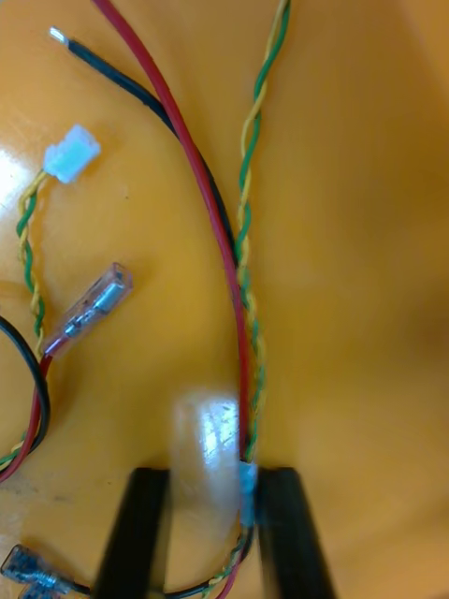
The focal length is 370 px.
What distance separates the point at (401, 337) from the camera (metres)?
It's about 0.081m away.
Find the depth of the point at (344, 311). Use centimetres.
Estimated at 7.8cm.
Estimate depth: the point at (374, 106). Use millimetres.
That's 62mm.
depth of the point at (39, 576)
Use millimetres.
The camera is 110mm from the point at (39, 576).
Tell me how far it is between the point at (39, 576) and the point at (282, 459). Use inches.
Just about 3.3in.
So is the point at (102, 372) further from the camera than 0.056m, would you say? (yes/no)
Yes.
